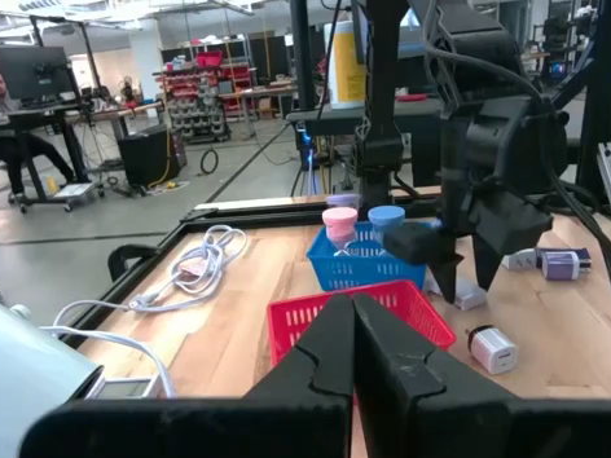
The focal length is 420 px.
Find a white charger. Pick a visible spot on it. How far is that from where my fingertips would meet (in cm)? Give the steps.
Where the fingertips would meet: pixel (354, 310), depth ≈ 11.0 cm
White charger: pixel (491, 348), depth ≈ 37.1 cm
Forward = object depth − fingertip depth = 37.1 − 11.0 = 26.1 cm
Right of the fingertips ≈ 14.6 cm
Down from the fingertips ≈ 8.0 cm
Straight-line distance = √(forward² + right² + down²) = √(26.1² + 14.6² + 8.0²) = 31.0 cm
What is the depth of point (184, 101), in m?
4.883
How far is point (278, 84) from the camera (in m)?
4.867
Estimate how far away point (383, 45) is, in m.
0.602
